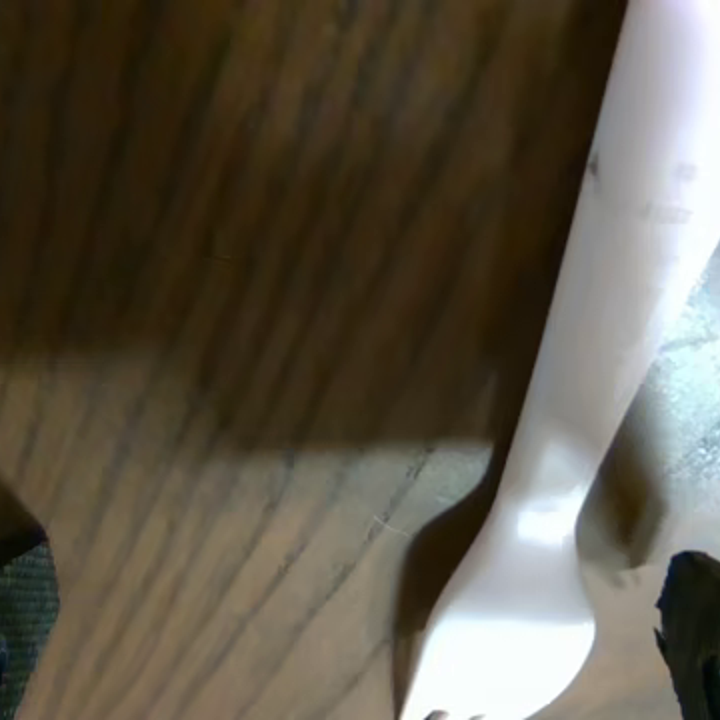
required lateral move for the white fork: right
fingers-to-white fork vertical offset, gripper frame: 71 millimetres up
